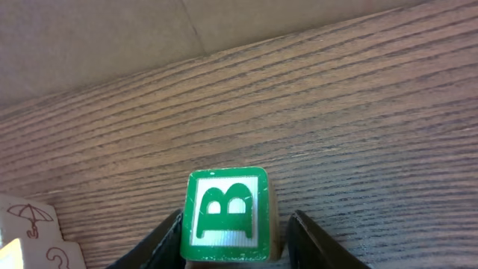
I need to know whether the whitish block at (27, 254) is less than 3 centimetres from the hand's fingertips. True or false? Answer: false
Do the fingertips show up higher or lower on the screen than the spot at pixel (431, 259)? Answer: higher
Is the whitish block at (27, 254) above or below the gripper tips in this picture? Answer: below
